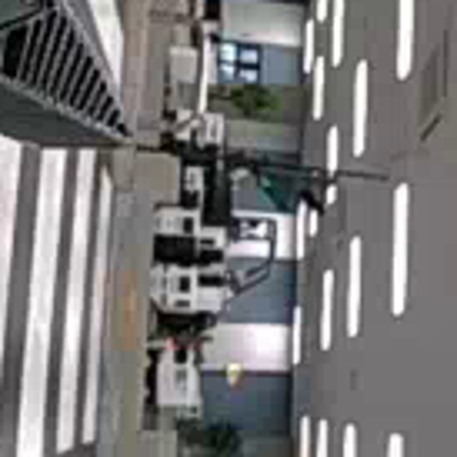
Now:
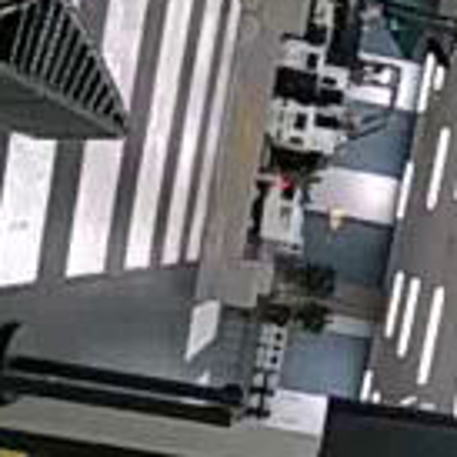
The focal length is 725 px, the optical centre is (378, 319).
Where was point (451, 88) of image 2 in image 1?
[327, 232]
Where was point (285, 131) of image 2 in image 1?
[169, 296]
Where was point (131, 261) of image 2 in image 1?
[23, 456]
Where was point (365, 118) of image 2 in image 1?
[247, 271]
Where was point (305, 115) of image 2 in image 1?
[187, 277]
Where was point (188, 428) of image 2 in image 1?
out of view
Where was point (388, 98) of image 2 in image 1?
[267, 249]
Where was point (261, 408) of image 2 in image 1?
out of view
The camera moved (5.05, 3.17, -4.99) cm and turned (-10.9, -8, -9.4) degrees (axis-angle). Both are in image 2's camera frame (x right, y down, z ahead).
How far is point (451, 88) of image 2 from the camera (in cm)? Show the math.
Same point in image 1: (327, 232)
Lens distortion: small
With the camera's turn undone = (327, 232) rotated by (10.9, 8, 9.4) degrees = (456, 88)
Shift in x = 456 - 451 = 5 px, too small to triangulate
Depth ≈ 924.2 cm
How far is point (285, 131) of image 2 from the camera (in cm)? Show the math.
Same point in image 1: (169, 296)
Lens distortion: small
With the camera's turn undone = (169, 296) rotated by (10.9, 8, 9.4) degrees = (288, 133)
Shift in x = 288 - 285 = 3 px, too small to triangulate
Depth ≈ 807.9 cm
